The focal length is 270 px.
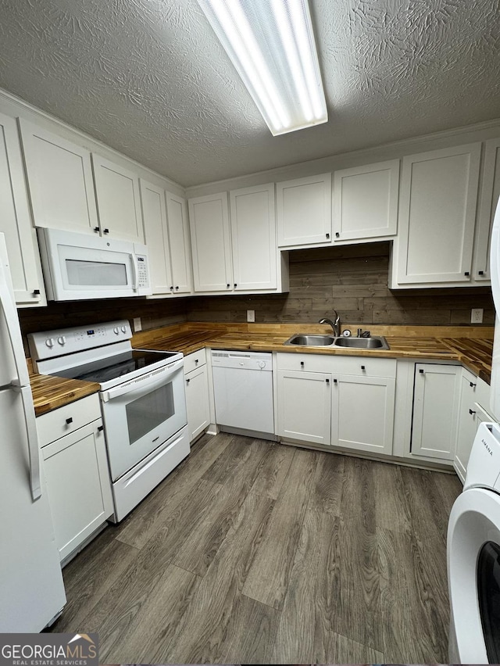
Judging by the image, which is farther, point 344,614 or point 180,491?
point 180,491

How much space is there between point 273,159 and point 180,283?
136cm

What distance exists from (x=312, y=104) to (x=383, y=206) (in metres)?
0.94

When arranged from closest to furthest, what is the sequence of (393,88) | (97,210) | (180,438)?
(393,88), (97,210), (180,438)

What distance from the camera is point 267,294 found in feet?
8.93

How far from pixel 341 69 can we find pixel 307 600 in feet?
8.21

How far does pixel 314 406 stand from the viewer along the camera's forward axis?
2.22 meters

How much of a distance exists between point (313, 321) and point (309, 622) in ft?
6.78

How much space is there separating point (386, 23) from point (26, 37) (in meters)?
1.45

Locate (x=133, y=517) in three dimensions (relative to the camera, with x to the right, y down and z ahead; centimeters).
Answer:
(-73, 116, 168)

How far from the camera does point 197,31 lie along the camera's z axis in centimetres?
109

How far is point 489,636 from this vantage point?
689mm

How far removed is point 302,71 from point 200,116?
64cm

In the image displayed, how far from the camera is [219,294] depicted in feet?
8.96

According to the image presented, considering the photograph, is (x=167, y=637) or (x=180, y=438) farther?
(x=180, y=438)

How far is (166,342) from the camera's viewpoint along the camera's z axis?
8.44 ft

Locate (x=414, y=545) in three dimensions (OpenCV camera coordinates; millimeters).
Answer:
(877, 1132, 1431)

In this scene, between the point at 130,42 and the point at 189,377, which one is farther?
the point at 189,377

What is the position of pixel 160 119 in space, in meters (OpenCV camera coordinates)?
(-0.54, -1.29, 1.62)

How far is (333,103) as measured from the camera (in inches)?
61.4

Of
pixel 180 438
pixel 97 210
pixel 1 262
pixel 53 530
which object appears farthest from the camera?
pixel 180 438

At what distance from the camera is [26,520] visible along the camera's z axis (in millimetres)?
1018

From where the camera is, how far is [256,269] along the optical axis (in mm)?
2531
